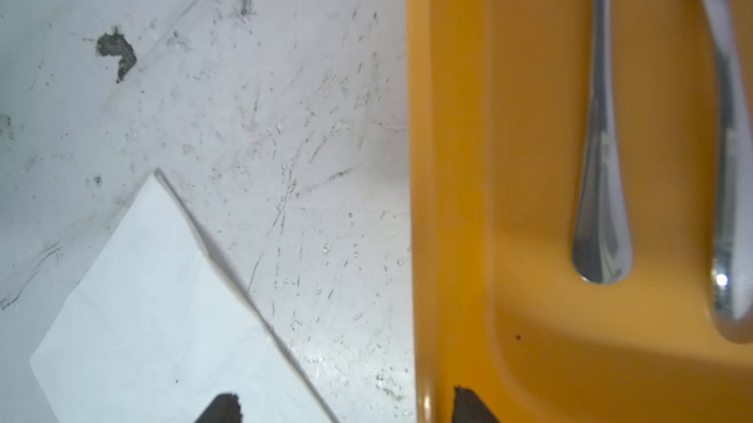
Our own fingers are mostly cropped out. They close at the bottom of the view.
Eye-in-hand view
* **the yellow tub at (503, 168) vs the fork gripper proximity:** The yellow tub
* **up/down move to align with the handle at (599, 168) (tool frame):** Up 4.1 cm
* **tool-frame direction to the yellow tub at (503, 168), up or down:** Up
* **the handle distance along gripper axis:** 5.4 cm
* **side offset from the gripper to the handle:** Right 8.9 cm
